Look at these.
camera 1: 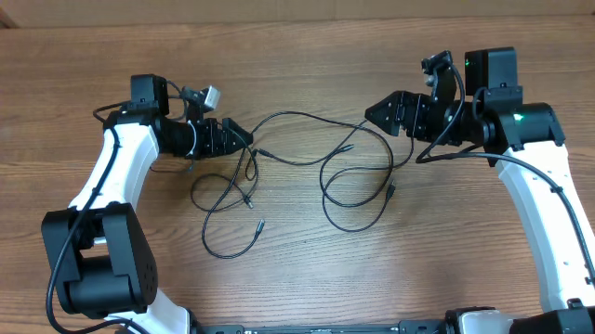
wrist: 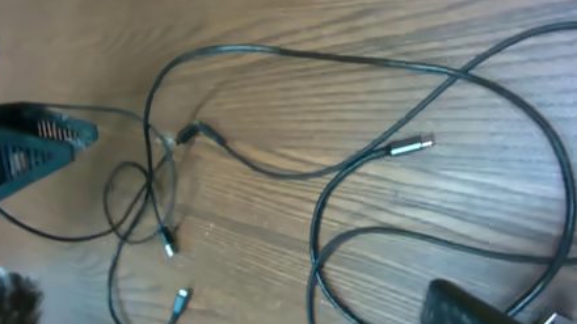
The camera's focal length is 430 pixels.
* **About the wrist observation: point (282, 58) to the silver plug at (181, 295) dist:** 257 millimeters
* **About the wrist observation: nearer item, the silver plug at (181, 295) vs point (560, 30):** point (560, 30)
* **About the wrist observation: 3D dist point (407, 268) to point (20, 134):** 296 millimeters
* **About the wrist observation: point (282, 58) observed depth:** 381 millimeters
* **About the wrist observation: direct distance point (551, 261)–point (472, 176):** 65 millimeters
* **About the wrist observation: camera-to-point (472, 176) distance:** 300 millimeters
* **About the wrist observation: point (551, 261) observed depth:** 276 millimeters
